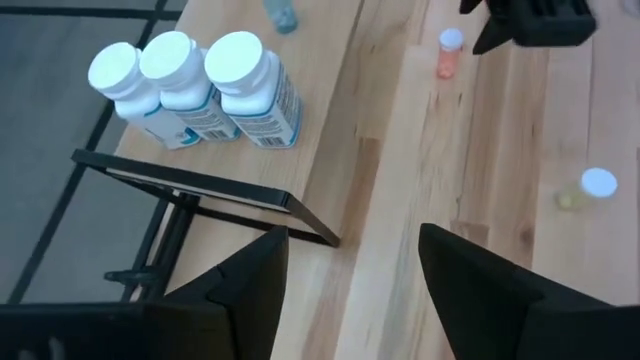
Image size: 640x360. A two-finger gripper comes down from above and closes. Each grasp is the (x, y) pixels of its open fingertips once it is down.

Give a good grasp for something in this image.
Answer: [[428, 55], [468, 57]]

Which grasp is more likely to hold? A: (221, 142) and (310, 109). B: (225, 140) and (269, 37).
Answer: B

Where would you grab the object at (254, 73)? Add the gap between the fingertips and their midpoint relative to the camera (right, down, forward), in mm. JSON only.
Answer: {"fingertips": [[218, 131], [290, 48]], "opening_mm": 78, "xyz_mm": [-47, -66, 224]}

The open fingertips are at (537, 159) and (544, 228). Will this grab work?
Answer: No

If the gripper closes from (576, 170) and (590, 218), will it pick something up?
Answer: Yes

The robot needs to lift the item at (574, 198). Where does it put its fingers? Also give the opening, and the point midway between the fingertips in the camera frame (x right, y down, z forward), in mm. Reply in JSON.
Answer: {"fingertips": [[562, 173], [602, 213]], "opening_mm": 48, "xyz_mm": [249, 9, 308]}

